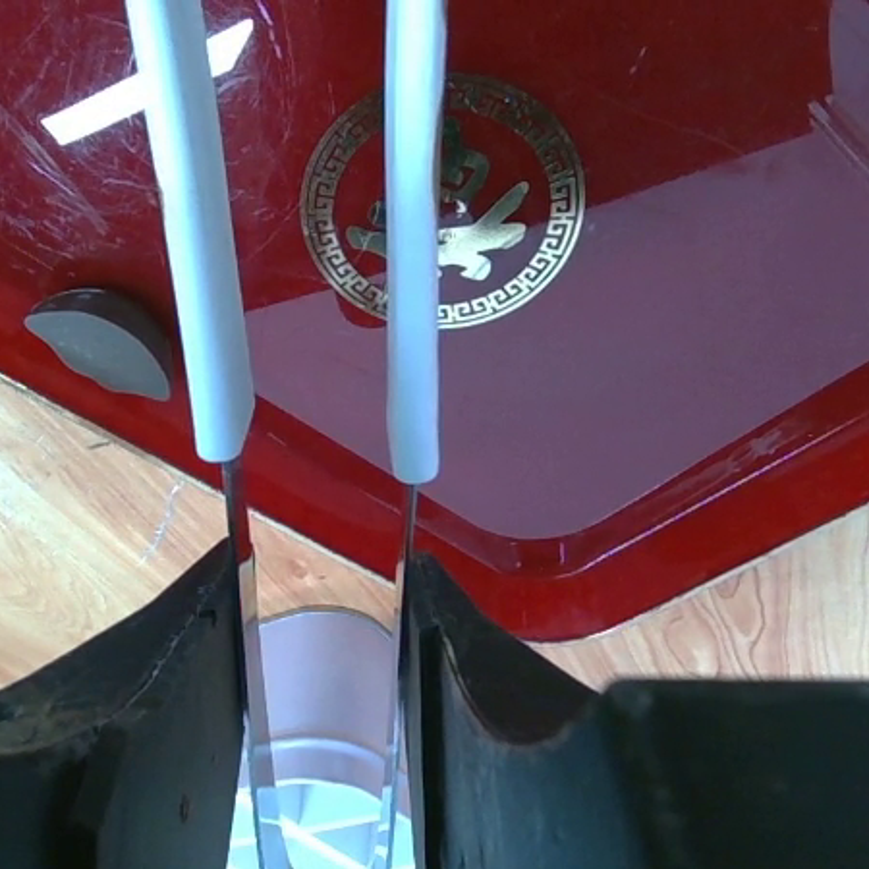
Q1. At what distance from the camera does the glossy red tray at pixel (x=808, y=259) appear? Give it in m.
A1. 0.17 m

Q2. Do I correct left or right to get aligned with the glossy red tray?
A2. right

